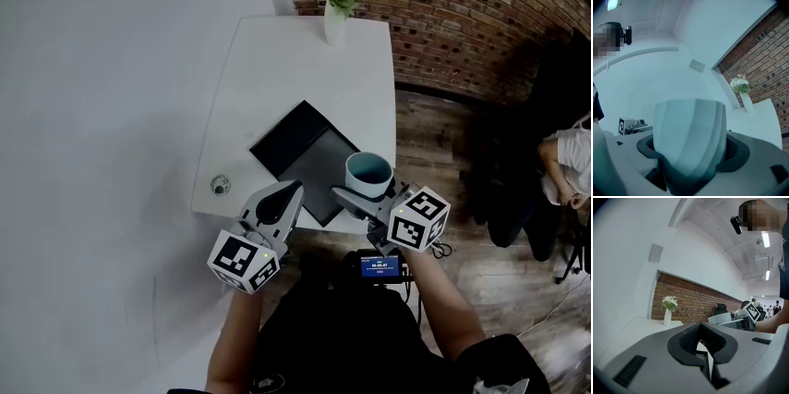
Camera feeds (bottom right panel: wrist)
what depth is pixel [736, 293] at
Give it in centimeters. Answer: 189.9 cm.
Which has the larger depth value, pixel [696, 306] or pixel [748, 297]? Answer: Pixel [748, 297].
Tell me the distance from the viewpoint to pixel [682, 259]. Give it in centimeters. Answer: 87.2 cm.
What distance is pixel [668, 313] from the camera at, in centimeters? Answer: 59.0 cm.
